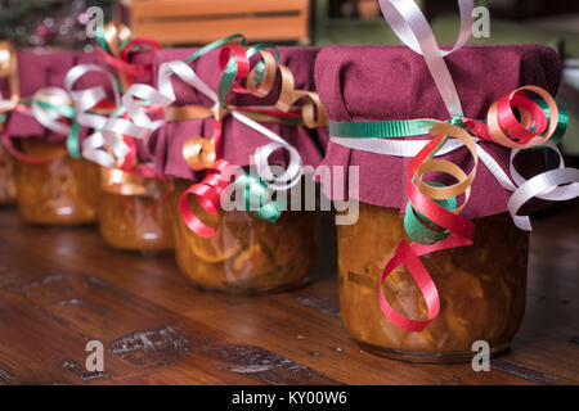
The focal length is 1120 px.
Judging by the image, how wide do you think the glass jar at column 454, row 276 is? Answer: 78 millimeters
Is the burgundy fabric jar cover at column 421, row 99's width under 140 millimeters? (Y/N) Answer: Y
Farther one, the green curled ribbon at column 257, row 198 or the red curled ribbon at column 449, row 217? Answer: the green curled ribbon
